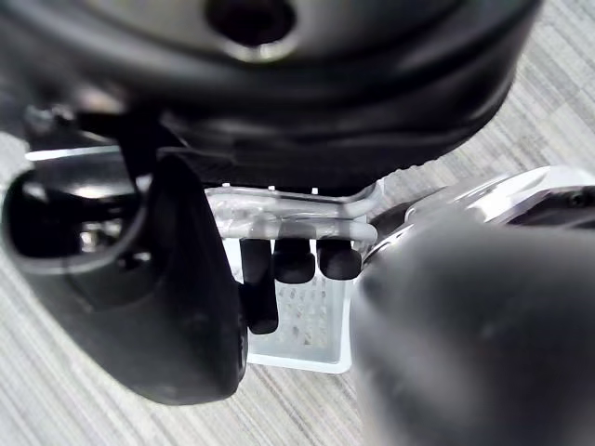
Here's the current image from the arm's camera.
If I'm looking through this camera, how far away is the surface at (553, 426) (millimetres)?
It's roughly 68 millimetres from the lens.
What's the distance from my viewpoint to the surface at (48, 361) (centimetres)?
That's 89.4 centimetres.
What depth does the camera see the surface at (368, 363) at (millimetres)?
Approximately 133 millimetres.
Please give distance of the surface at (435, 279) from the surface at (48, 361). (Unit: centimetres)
Around 123.6 centimetres.
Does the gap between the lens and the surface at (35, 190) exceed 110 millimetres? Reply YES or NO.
NO
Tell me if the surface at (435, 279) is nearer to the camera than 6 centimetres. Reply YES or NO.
NO
